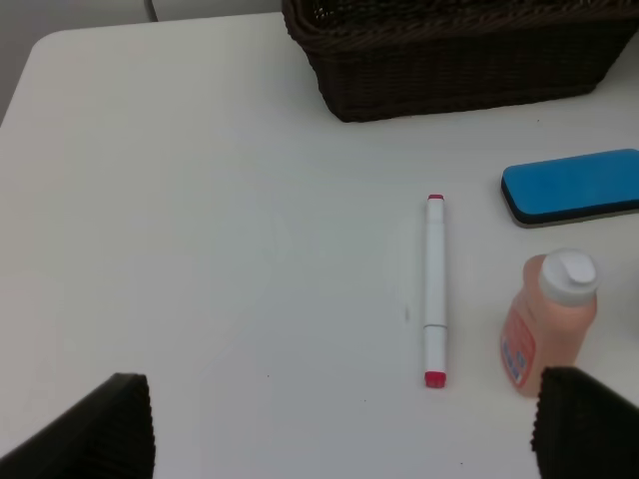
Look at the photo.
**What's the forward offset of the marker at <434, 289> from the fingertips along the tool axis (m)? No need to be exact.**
About 0.26m.

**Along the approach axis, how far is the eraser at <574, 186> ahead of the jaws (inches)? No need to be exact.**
About 13in.

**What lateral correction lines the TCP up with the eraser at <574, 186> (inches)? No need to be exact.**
Right 7in.

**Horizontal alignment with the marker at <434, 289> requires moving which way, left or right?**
Right.

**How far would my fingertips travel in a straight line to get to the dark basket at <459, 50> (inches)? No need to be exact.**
About 16in.

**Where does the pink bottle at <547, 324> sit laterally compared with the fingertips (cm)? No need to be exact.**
Right 11cm.

